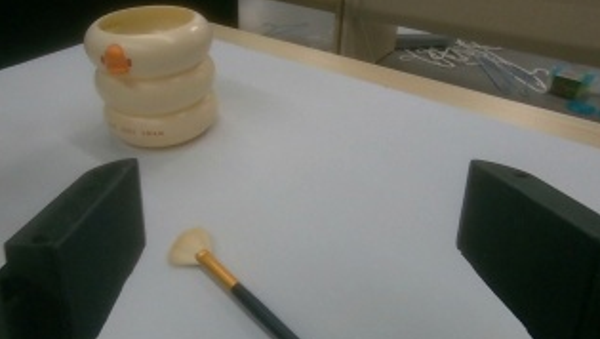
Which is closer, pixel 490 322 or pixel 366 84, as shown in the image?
pixel 490 322

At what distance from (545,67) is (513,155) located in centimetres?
219.9

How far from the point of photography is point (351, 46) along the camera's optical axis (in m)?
1.898

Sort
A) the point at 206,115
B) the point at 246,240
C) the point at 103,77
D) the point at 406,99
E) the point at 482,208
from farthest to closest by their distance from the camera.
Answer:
the point at 406,99 > the point at 206,115 > the point at 103,77 > the point at 246,240 > the point at 482,208

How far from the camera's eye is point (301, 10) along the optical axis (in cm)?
288.9

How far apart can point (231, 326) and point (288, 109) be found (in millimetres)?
240

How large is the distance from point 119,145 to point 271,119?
0.142m

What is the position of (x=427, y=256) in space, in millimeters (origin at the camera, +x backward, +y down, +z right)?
(-269, 54, 79)

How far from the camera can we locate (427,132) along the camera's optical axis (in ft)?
1.270

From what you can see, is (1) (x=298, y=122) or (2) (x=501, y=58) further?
(2) (x=501, y=58)

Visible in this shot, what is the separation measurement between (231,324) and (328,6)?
1.745 meters

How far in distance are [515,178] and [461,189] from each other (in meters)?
0.246

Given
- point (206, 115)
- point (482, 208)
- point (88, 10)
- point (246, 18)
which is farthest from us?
point (246, 18)

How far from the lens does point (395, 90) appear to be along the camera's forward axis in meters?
0.454

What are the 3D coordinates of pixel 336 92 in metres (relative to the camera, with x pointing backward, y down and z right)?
(-0.447, -0.083, 0.038)

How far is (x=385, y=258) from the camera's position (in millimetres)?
266

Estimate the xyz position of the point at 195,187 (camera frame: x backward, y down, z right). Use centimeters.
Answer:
(-31.1, 1.4, -8.0)

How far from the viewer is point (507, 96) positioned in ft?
6.391

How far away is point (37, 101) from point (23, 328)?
422mm

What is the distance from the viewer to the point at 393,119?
40.4cm

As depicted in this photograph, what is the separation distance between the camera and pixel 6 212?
27.9 cm

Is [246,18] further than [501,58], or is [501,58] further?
[246,18]

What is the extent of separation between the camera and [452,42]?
8.026 feet
